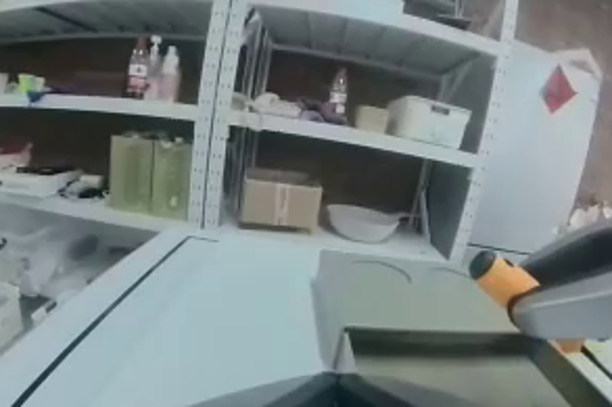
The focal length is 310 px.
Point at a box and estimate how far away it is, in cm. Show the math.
Pixel: (276, 197)
Endpoints: (242, 195), (321, 203)
Span in the image = sqrt((321 - 242)^2 + (203 - 195)^2) = 79 px
Actual span: about 28.7 cm
Distance = focal length * actual span / span in the image = 310 * 28.7 / 79 = 112.6 cm
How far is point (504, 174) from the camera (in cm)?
116.0
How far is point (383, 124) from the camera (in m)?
1.090
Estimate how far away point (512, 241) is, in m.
1.239
